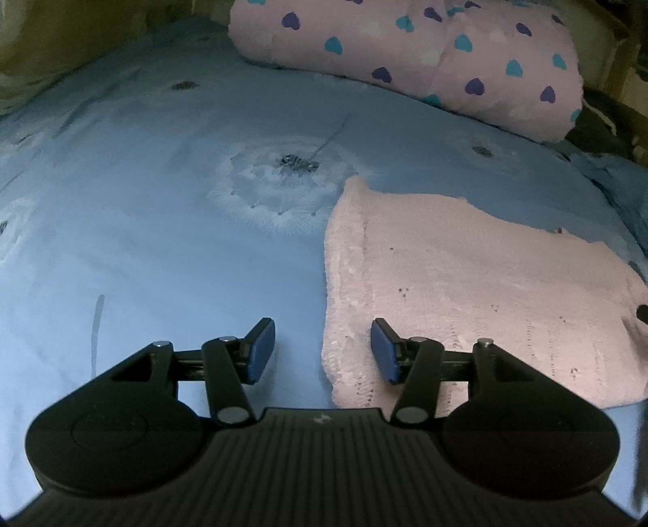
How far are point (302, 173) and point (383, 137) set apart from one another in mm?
174

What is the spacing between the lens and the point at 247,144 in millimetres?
356

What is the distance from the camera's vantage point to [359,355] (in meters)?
0.153

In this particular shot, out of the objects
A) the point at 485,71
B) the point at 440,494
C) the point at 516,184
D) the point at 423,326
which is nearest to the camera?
the point at 440,494

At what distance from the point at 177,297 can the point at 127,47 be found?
1.056 m

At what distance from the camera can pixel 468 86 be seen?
51.0 cm

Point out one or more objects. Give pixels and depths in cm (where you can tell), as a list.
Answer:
- blue bedsheet [162, 243]: 23.4 cm
- pink knitted garment [465, 283]

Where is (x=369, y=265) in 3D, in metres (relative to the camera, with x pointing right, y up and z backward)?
(0.031, -0.008, -0.207)

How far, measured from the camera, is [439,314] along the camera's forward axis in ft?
0.587

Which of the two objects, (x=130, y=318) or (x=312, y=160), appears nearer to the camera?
(x=130, y=318)

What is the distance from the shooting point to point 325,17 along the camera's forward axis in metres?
0.485

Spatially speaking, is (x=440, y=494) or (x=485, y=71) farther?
(x=485, y=71)

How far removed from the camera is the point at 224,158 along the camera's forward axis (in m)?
0.328

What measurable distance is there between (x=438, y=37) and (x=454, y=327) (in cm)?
58.4

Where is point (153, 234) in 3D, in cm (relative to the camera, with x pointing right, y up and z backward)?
(-15.2, 1.8, -23.9)

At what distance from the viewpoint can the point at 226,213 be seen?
267 mm

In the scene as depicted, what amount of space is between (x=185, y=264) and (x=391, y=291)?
0.157m

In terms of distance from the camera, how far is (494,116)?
55.1 cm
